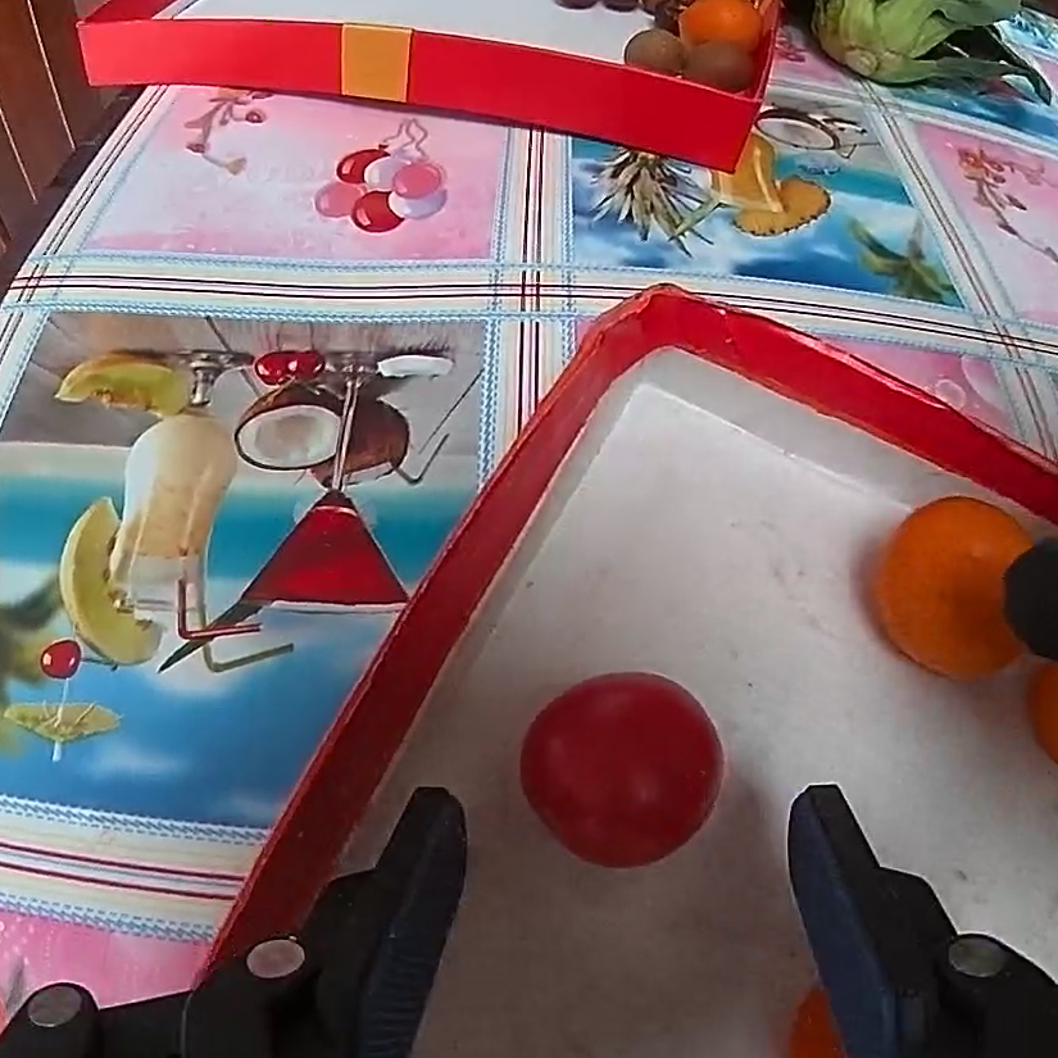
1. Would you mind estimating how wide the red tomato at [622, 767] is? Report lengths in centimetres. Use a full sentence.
To fit around the red tomato at [622, 767], the fingers should spread 3.1 cm.
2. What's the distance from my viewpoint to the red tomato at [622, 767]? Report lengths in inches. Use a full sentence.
The z-distance from the camera to the red tomato at [622, 767] is 4.6 in.
